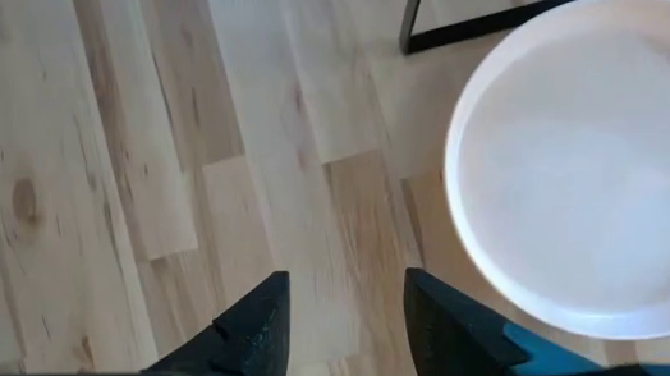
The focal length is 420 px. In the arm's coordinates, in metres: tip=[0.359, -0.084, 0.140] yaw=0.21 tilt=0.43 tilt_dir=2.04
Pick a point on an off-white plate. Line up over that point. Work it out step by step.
Off-white plate: at (590, 165)
Spot straight below the gripper: (353, 259)
Gap right in the image ≈ 0.138 m
Gap up in the image ≈ 0.057 m
Image right, in the arm's axes = (cos(yaw), sin(yaw)) = (cos(0.21), sin(0.21)) = (0.978, 0.208)
Image up, in the arm's axes = (-sin(yaw), cos(yaw)) = (-0.208, 0.978)
Move = gap right × image right + gap up × image up = 0.138 × (0.978, 0.208) + 0.057 × (-0.208, 0.978) = (0.123, 0.084) m
Target = tip + move = (0.359, -0.084) + (0.123, 0.084) = (0.482, 0.000) m
Length of the move = √(0.123² + 0.084²) = 0.149 m
Lined up to begin with (within 0.02 m)? 0.149 ≥ 0.02, so no
